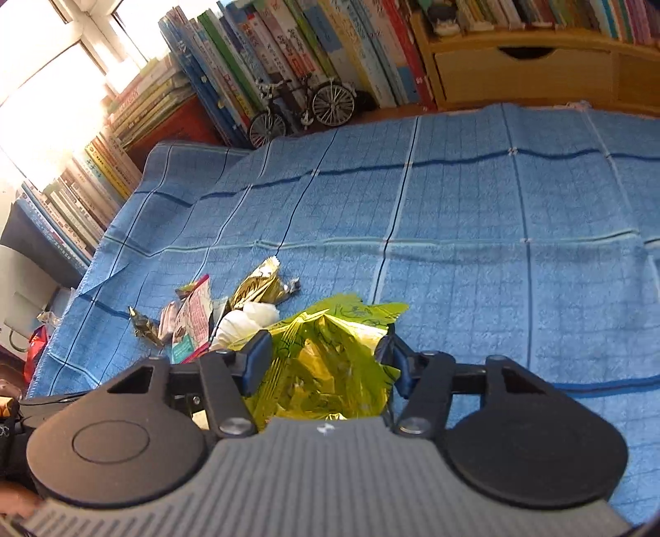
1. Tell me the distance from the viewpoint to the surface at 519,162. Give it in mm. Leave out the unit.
229
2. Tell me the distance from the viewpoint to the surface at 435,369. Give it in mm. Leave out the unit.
82
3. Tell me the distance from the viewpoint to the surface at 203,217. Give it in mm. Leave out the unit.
422
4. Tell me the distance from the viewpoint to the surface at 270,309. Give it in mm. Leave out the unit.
222
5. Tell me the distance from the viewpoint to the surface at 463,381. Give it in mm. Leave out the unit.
79
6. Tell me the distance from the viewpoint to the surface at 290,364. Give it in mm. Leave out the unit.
142
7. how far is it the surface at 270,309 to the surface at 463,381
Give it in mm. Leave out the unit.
164
